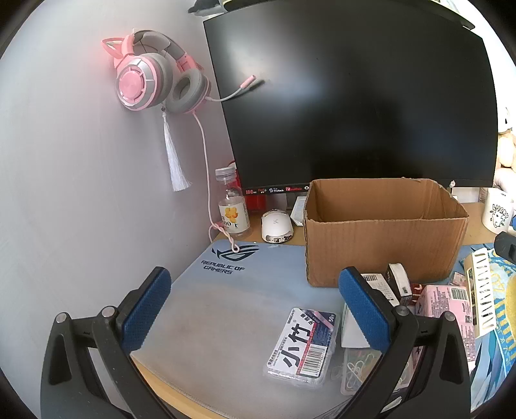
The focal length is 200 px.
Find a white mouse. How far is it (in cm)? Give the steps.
Pixel: (276, 224)
Endpoints: (262, 226), (292, 226)
Size in the image = 292 - 262 = 30 px
Physical size: about 5.9 cm
Depth = focal length * physical size / size in the image = 200 * 5.9 / 30 = 39.3 cm
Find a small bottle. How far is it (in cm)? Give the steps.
Pixel: (232, 201)
Endpoints: (224, 167), (239, 238)
Size in the image = sqrt((239 - 224)^2 + (238 - 167)^2) = 73 px
Physical size: about 14.7 cm
Depth = focal length * physical size / size in the image = 200 * 14.7 / 73 = 40.3 cm
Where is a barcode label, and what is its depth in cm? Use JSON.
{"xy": [312, 365], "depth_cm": 12.6}
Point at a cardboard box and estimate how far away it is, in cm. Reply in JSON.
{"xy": [366, 224], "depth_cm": 18.1}
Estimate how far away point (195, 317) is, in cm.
23.3
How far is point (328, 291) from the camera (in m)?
0.236
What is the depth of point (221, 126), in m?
0.487
